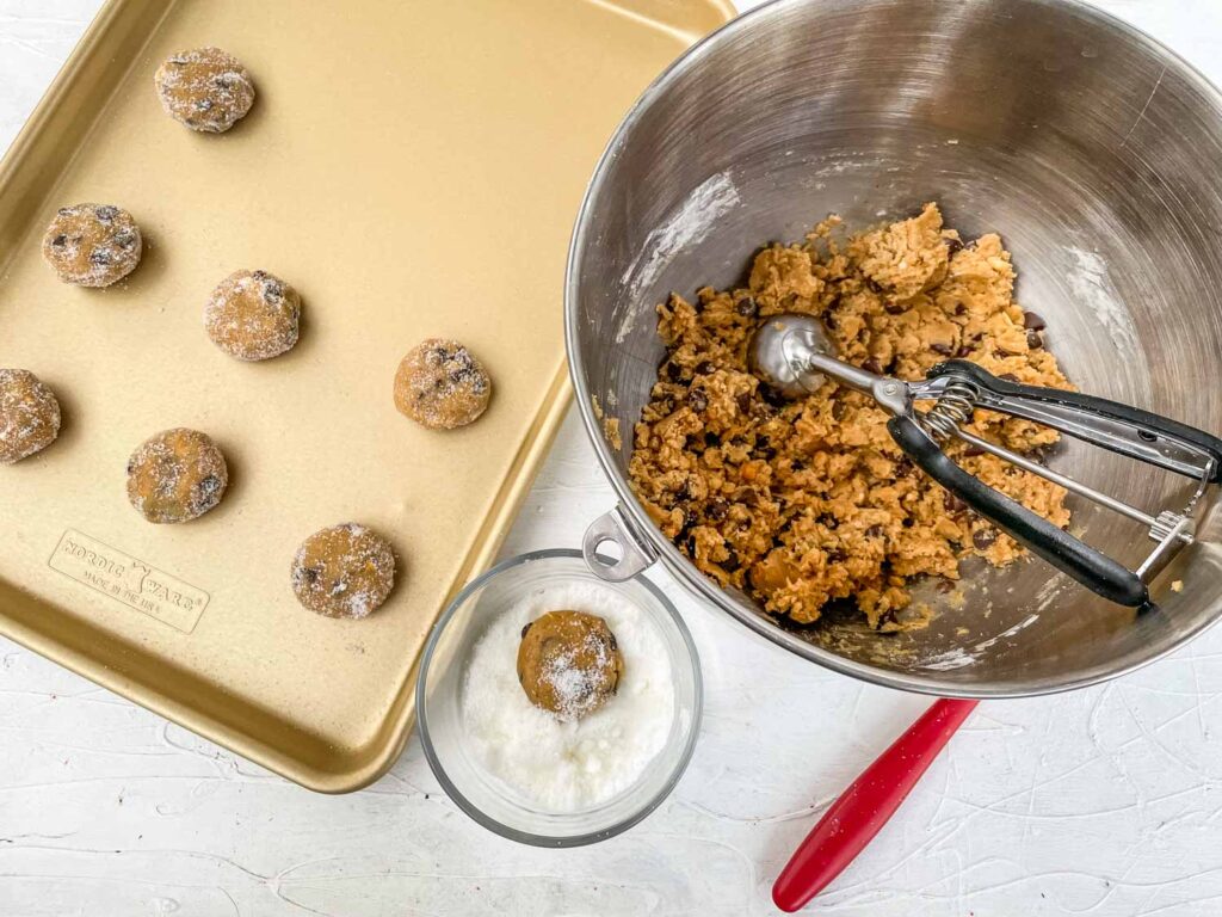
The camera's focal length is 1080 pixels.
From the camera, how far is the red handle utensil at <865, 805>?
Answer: 46 cm
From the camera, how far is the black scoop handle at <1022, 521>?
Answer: 34 cm
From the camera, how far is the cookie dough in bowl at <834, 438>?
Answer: 45 cm
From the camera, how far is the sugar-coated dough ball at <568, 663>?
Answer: 45 cm
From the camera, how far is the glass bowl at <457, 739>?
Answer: 46 cm
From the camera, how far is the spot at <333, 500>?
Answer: 49 cm
